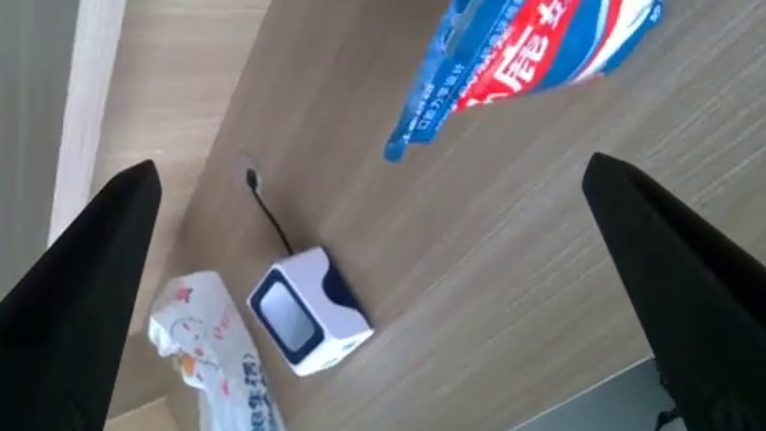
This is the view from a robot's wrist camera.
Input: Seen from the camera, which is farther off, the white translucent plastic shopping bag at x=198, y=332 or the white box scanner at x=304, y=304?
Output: The white translucent plastic shopping bag is deeper.
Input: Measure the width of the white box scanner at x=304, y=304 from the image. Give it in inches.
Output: Probably around 3.9 inches.
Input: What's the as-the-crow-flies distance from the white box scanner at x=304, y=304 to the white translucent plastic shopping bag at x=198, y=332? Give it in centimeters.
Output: Roughly 20.0 centimeters in a straight line.
